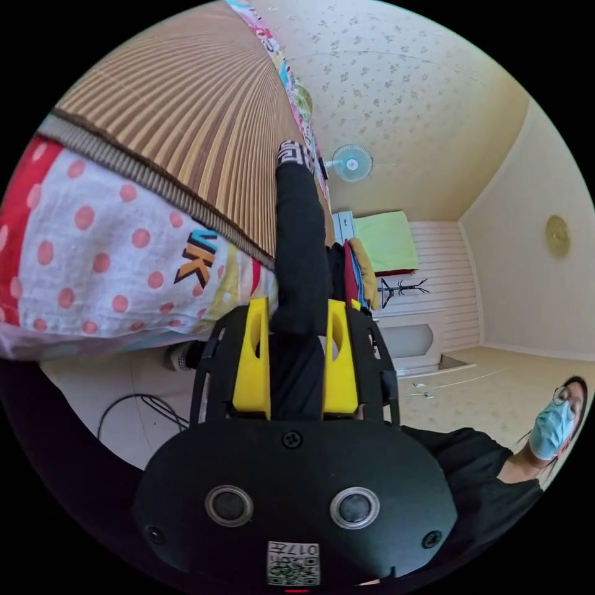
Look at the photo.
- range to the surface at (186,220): 7.5 centimeters.
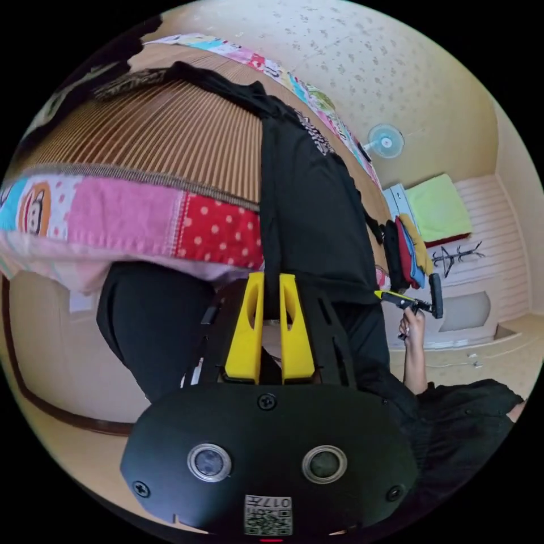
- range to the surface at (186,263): 15.8 centimeters.
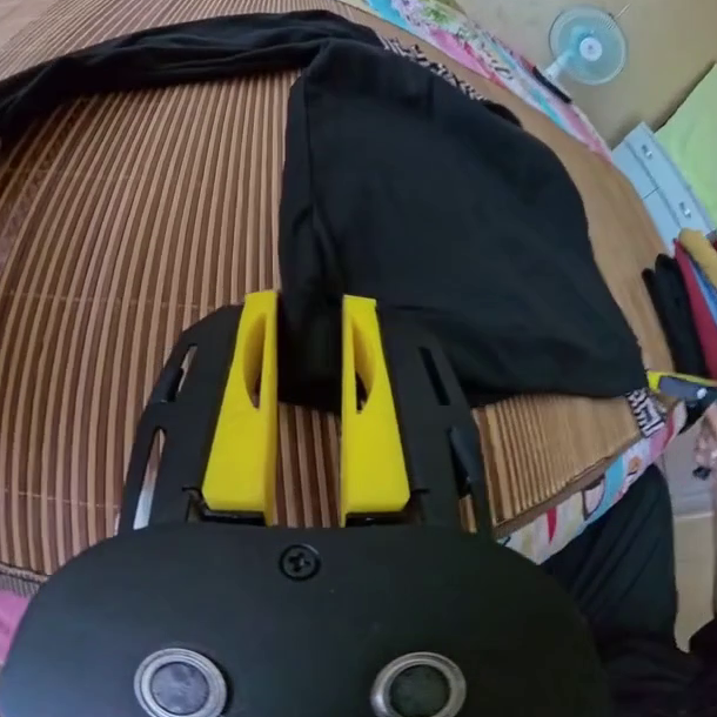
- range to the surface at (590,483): 25.2 centimeters.
